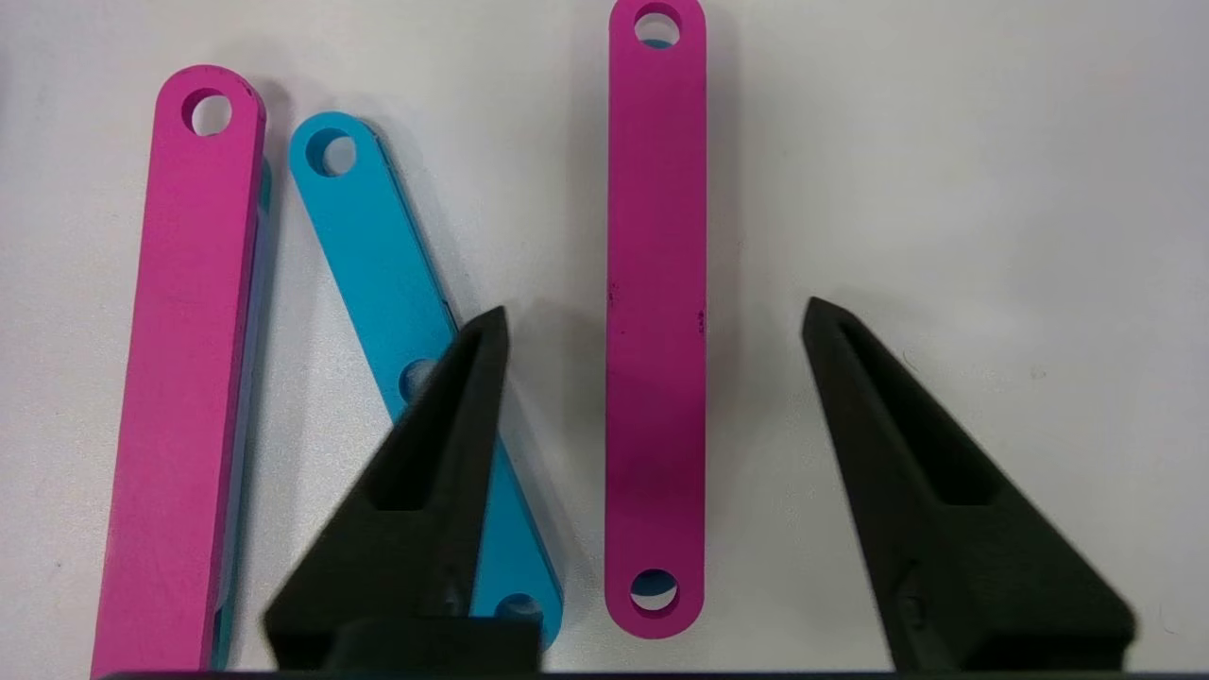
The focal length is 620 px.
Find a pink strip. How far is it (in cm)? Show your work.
Position in the image: (203, 176)
Edge pixels: (127, 369), (238, 381)
Apparent span = sqrt((238 - 127)^2 + (381 - 369)^2) = 112 px
Real span: about 2.1 cm
Distance from the camera = focal length * real span / apparent span = 620 * 2.1 / 112 = 11.6 cm
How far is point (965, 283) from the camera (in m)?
0.135
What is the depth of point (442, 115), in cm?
13.3
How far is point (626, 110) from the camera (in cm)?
12.4
